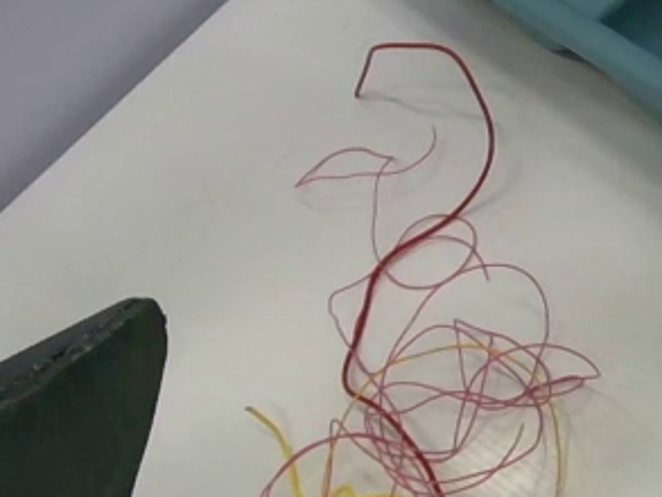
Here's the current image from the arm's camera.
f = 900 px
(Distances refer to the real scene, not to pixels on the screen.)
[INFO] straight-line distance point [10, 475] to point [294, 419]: 405 mm
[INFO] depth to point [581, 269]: 470 mm
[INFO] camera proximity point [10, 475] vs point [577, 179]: point [10, 475]
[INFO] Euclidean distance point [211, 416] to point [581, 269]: 227 mm
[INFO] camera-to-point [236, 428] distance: 518 mm
